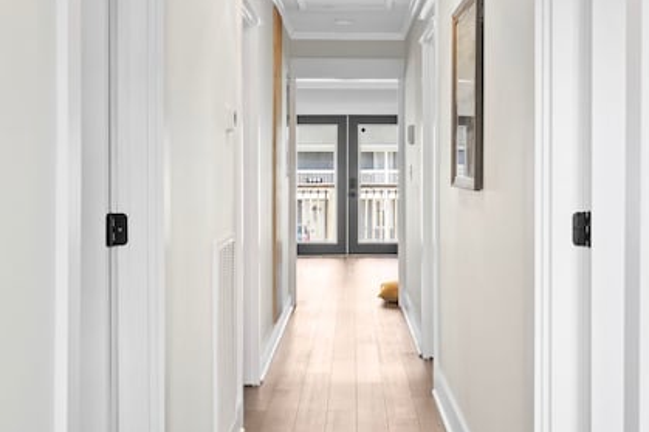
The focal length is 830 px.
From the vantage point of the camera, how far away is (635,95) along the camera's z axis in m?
1.43

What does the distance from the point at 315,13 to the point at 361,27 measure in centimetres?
76

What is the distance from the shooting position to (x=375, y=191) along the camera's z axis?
12582 millimetres

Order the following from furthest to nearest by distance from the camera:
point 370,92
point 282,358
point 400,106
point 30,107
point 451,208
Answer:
point 370,92
point 400,106
point 282,358
point 451,208
point 30,107

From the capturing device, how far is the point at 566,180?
2202 millimetres

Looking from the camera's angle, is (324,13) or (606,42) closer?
(606,42)

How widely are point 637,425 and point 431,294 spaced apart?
4015mm

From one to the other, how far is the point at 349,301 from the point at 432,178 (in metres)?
3.53

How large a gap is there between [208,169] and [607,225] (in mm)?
1602

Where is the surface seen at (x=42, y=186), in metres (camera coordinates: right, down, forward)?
(-0.48, -0.05, 1.41)

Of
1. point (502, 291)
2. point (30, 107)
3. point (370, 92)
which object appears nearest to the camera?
point (30, 107)

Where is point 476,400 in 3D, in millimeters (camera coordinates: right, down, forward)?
(621, 752, 3407)

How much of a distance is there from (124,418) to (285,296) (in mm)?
4625

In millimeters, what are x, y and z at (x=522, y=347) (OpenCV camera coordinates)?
(587, 389, 2452)

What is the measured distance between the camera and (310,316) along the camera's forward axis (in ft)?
24.4

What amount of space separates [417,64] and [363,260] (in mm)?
5979

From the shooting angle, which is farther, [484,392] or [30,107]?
[484,392]

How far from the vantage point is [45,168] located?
1.42 metres

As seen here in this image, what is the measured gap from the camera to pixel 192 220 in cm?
290

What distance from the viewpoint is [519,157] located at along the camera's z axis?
8.15ft

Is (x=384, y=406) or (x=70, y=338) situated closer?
(x=70, y=338)

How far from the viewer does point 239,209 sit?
402 centimetres

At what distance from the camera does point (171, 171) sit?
8.27ft
